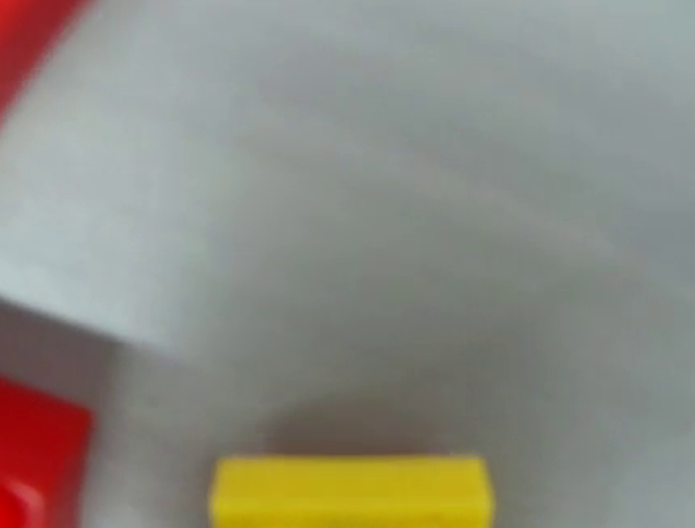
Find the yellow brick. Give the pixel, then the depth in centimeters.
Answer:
(349, 515), 7.0 centimeters

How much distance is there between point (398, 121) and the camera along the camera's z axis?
0.236 ft

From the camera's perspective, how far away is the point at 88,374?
8.2 cm

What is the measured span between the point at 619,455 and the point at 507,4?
0.06 metres

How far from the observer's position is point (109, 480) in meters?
0.09

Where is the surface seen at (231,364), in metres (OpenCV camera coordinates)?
(-0.014, 0.012, 0.081)

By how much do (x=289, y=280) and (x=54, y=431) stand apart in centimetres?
3.5

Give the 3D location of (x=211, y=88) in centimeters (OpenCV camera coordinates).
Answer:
(-1.5, -1.9, 7.1)

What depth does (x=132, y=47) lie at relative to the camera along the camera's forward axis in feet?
0.23

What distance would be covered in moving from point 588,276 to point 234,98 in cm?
4.6

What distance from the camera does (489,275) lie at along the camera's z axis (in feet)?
0.25

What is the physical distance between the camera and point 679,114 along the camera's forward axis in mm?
71

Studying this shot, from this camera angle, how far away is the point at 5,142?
0.236ft

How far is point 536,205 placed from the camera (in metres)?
0.07

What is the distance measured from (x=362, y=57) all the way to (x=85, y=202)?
0.04 m
